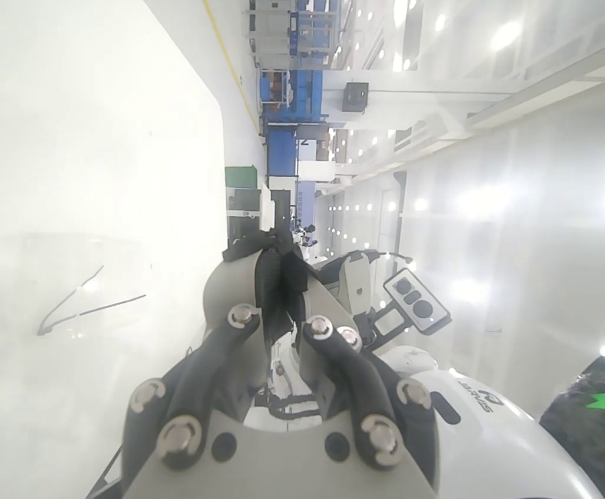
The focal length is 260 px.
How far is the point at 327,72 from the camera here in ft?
16.207

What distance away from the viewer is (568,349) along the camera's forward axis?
3688 mm

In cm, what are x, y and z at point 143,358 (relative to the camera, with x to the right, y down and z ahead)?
(-24.0, 16.4, 37.4)

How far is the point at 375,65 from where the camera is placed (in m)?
5.587

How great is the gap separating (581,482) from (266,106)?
19.305 feet

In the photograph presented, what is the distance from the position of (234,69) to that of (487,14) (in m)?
4.131

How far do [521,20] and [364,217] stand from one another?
4042 mm

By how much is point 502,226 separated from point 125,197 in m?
5.507

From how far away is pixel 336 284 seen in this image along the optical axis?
0.207 metres

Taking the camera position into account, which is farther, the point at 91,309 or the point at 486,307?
the point at 486,307

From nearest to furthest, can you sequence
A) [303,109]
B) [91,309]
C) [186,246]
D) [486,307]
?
[91,309] → [186,246] → [486,307] → [303,109]

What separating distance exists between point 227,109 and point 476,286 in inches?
193.53

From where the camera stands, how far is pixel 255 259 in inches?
4.57

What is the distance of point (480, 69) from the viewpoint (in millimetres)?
4663

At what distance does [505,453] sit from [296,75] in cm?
573.5

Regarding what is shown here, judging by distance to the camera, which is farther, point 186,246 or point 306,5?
point 306,5

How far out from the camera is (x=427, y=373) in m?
0.530

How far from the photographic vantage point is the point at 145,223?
1.260ft

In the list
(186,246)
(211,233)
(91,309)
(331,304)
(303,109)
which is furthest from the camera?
(303,109)

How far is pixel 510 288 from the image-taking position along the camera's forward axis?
4374 mm

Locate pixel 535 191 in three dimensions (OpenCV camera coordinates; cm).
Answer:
(345.8, -84.6, 420.2)

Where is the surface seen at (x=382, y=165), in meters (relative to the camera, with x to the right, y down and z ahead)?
(1.890, -1.985, 6.530)

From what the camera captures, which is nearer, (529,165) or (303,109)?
(529,165)
